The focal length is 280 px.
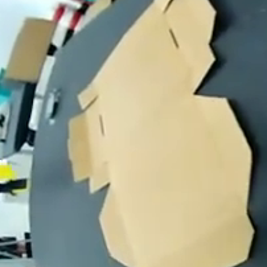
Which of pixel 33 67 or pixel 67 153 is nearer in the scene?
pixel 67 153

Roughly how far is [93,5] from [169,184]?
11.133 feet

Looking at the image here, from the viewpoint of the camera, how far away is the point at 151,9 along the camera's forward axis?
0.427 meters

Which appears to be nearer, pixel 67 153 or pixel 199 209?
pixel 199 209

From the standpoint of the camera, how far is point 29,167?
279.2 cm

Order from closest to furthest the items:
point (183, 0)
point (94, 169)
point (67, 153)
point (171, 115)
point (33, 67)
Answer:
point (171, 115) → point (183, 0) → point (94, 169) → point (67, 153) → point (33, 67)

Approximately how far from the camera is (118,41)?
512mm

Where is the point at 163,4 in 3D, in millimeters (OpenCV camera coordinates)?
(31, -200, 402)

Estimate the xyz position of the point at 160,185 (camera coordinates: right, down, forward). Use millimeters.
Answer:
(31, 60, 317)

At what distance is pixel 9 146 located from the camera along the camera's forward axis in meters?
1.502

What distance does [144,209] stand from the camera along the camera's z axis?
0.336 meters

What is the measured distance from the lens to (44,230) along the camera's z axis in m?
0.706

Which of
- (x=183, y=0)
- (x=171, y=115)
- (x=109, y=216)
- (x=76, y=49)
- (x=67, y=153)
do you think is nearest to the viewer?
(x=171, y=115)

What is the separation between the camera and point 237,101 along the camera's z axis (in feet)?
0.821

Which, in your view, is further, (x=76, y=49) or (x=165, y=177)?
(x=76, y=49)

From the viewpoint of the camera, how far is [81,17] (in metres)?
3.575

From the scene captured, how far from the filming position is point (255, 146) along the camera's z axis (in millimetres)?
223

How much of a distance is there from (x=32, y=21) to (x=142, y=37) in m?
1.248

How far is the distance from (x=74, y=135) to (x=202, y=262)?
1.151ft

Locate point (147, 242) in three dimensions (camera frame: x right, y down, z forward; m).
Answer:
(0.012, 0.131, 0.323)

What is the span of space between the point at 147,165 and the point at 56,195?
0.374 metres

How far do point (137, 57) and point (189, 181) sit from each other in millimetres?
232

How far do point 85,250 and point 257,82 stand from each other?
0.405 metres
